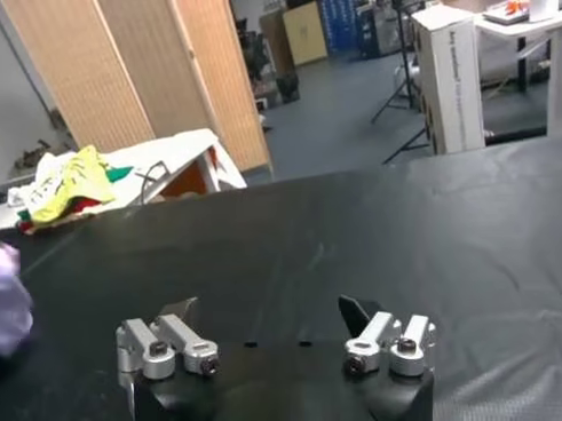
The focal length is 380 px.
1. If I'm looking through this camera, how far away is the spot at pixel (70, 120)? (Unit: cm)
approximately 236.6 centimeters
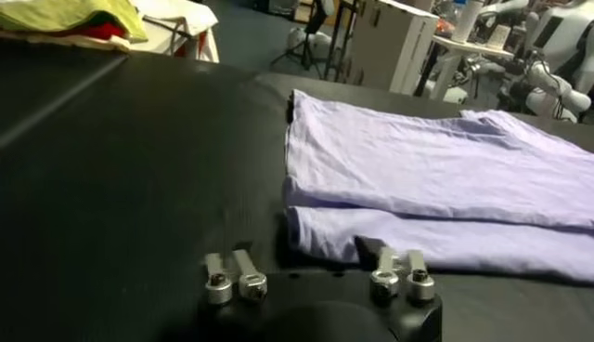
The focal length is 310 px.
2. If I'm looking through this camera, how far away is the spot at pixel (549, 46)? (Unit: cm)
approximately 168.9 centimeters
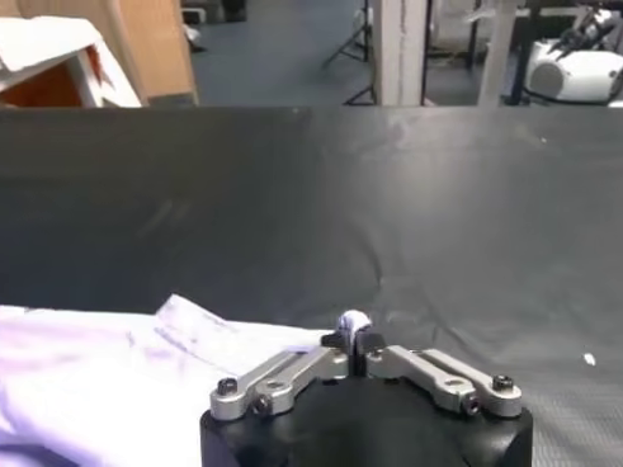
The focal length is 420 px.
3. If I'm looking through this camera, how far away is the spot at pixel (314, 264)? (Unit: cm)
approximately 30.5 centimeters
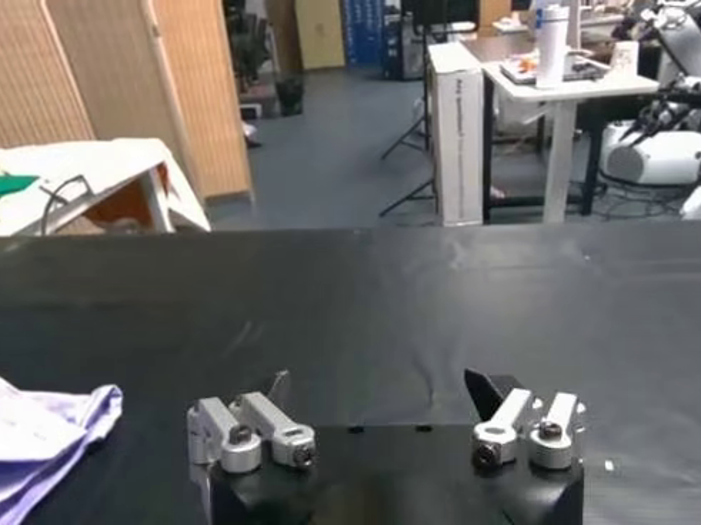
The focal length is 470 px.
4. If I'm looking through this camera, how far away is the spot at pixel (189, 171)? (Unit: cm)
approximately 233.9 centimeters
